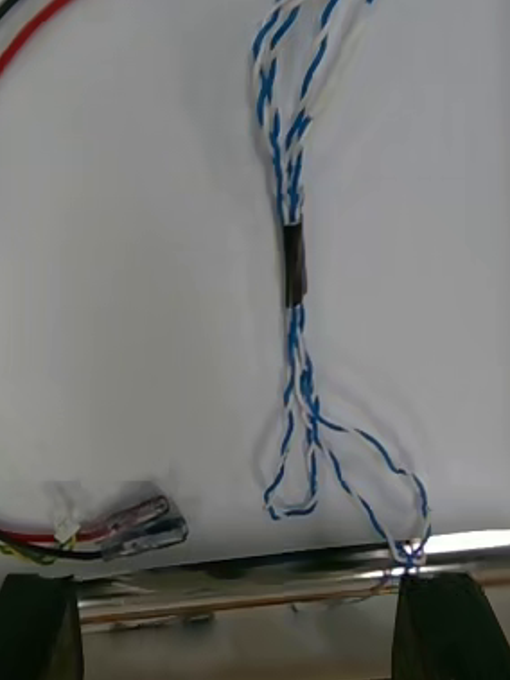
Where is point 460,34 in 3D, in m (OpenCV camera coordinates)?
(0.041, -0.060, 0.134)

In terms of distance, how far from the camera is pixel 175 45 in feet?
0.442

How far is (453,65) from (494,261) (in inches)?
1.77

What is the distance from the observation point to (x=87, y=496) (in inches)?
7.48

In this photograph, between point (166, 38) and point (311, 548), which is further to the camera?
point (311, 548)

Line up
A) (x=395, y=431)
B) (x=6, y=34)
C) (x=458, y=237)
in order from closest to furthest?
1. (x=6, y=34)
2. (x=458, y=237)
3. (x=395, y=431)

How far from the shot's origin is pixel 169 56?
0.136 m

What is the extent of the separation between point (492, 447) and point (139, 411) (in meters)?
0.089

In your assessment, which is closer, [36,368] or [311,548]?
[36,368]

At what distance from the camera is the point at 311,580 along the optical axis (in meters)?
0.198

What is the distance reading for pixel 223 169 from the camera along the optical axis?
147 mm

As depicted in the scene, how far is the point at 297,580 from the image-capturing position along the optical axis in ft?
0.650

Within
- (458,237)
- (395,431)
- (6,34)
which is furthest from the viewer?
(395,431)

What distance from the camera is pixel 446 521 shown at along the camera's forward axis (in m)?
0.194

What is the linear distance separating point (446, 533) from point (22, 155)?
144 mm

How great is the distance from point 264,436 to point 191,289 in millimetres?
44

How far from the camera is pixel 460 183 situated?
0.490 ft

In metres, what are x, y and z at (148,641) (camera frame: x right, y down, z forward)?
(-0.028, 0.077, 0.193)

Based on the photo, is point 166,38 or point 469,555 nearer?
point 166,38

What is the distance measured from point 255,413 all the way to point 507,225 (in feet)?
0.242

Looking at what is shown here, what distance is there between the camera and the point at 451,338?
0.168 meters

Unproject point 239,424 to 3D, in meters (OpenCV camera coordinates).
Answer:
(-0.004, 0.020, 0.179)

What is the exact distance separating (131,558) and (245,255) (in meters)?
0.094
